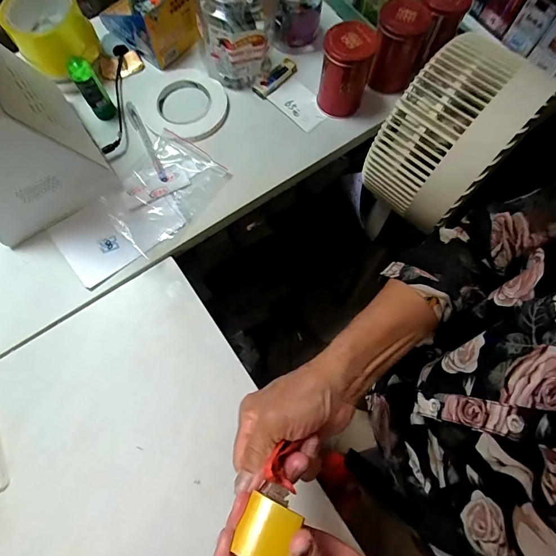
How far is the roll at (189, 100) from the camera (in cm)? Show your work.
Edges: (139, 108), (229, 108)
True size across the view ≈ 13.4 cm
Apparent size = 229 - 139 = 90 px
Focal length ≈ 350 px
Distance = focal length * true size / apparent size = 350 * 13.4 / 90 = 52.1 cm
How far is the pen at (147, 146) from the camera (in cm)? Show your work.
Edges: (126, 101), (167, 181)
True size across the view ≈ 12.9 cm
Apparent size = sqrt((167 - 126)^2 + (181 - 101)^2) = 90 px
Distance = focal length * true size / apparent size = 350 * 12.9 / 90 = 50.2 cm
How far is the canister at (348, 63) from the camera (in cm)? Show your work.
Edges: (359, 21), (329, 115)
True size across the view ≈ 13.8 cm
Apparent size = sqrt((359 - 329)^2 + (115 - 21)^2) = 99 px
Distance = focal length * true size / apparent size = 350 * 13.8 / 99 = 48.8 cm
